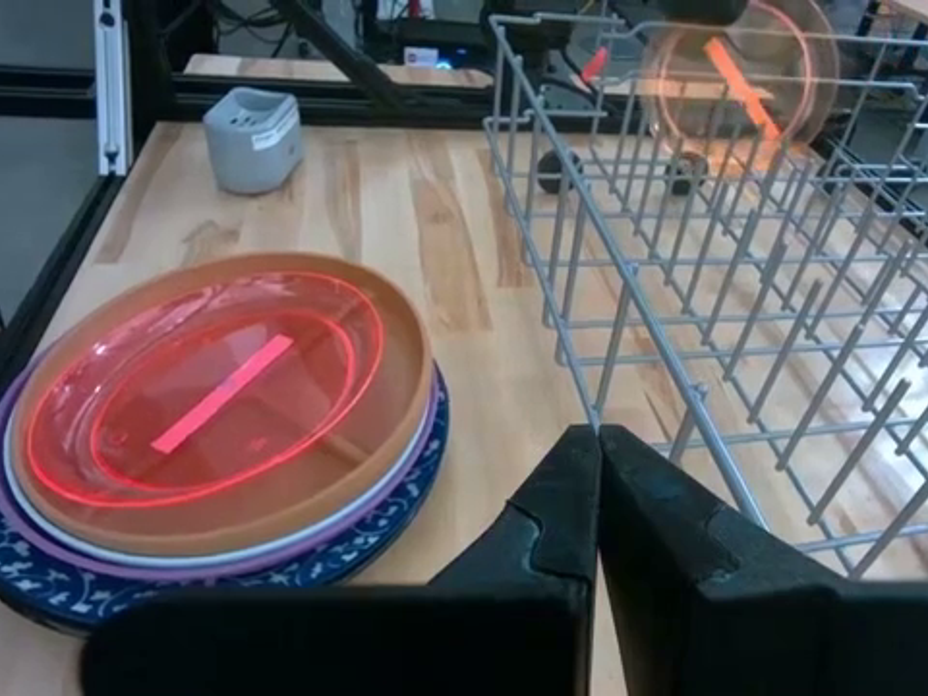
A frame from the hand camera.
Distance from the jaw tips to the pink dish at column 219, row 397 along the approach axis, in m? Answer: 0.177
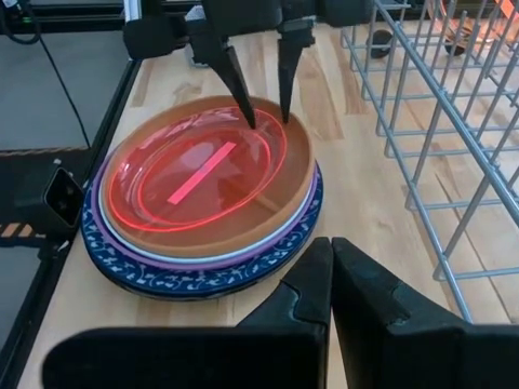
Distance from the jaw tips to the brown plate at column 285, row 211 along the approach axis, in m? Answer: 0.153
